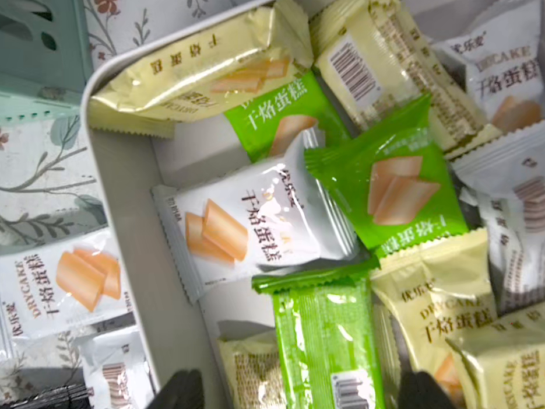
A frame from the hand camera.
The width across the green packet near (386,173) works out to 4.5 cm.
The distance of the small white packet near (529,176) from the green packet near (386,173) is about 5.4 cm.
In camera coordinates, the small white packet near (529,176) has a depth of 14.9 cm.
